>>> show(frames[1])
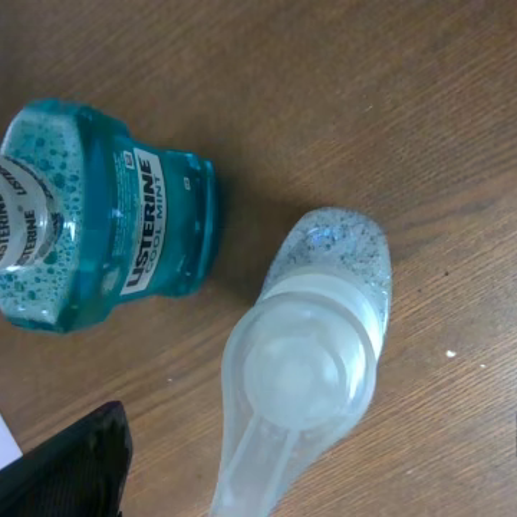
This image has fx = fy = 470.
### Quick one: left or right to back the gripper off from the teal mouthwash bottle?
right

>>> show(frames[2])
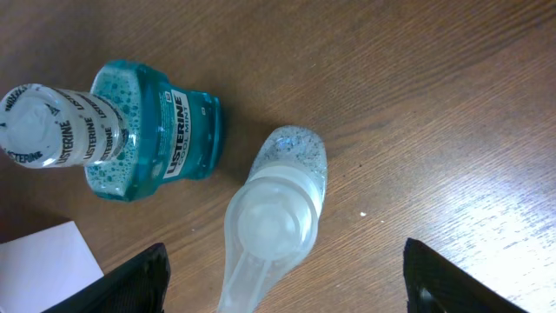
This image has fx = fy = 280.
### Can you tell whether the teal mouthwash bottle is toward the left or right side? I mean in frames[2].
left

